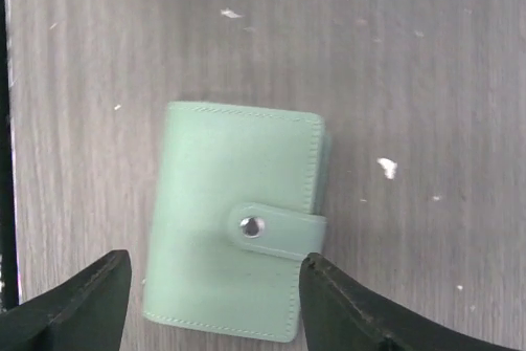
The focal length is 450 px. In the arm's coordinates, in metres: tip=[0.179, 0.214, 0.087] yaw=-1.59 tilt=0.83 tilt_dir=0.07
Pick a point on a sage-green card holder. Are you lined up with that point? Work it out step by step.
Sage-green card holder: pixel (239, 225)
Spot straight below the gripper: (225, 240)
Error right in the picture ≈ 0.006 m
Error up in the picture ≈ 0.007 m
Picture right, in the arm's axes = (cos(yaw), sin(yaw)) = (cos(-1.59), sin(-1.59)) = (-0.019, -1.000)
Picture up, in the arm's axes = (-sin(yaw), cos(yaw)) = (1.000, -0.019)
Move = error right * picture right + error up * picture up = 0.006 * (-0.019, -1.000) + 0.007 * (1.000, -0.019) = (0.007, -0.006) m
Goal = tip + move = (0.179, 0.214) + (0.007, -0.006) = (0.186, 0.208) m
Length of the move = sqrt(0.007^2 + (-0.006)^2) = 0.009 m
Lined up (within 0.02 m)? 0.009 < 0.02, so yes
